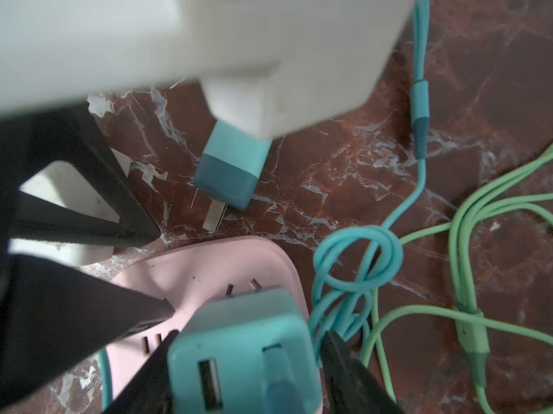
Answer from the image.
Are my fingertips within 5.5 cm of the teal plug seen at [240, 358]? Return JSON.
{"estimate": true}

